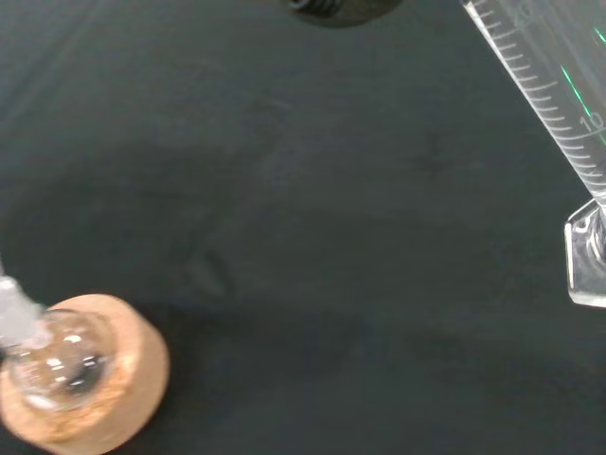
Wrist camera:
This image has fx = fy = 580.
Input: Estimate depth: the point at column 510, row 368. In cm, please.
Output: 26.8
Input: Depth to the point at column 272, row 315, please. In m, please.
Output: 0.315
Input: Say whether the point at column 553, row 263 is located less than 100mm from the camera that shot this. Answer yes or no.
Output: No.
